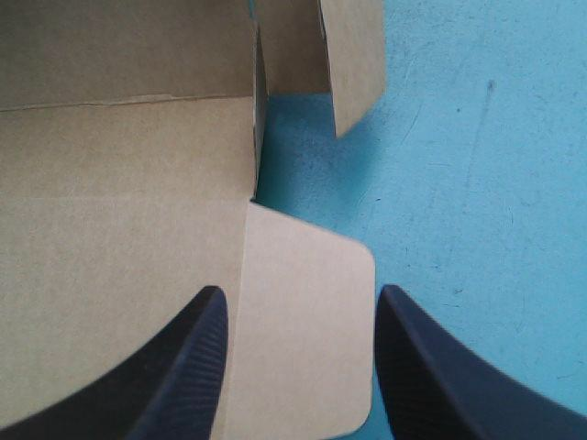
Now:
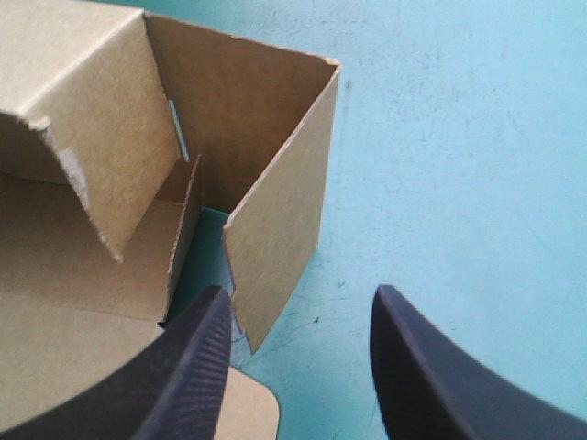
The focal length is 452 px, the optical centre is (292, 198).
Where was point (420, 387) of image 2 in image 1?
on the gripper
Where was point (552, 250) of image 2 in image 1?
out of view
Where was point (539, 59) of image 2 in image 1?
out of view
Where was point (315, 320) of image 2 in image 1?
hidden
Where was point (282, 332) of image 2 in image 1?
hidden
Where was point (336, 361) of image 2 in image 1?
hidden
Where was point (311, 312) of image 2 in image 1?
hidden
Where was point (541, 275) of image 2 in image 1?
out of view
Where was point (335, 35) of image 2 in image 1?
[482, 32]
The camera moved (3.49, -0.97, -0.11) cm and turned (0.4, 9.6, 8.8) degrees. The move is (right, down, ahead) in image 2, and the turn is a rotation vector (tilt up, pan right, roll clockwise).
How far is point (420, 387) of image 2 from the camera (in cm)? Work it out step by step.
In image 1: it moves with the camera, so can't triangulate
Estimated depth: about 8.0 cm
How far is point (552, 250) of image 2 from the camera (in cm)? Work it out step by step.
In image 1: out of view, so can't triangulate
Estimated depth: about 36.3 cm
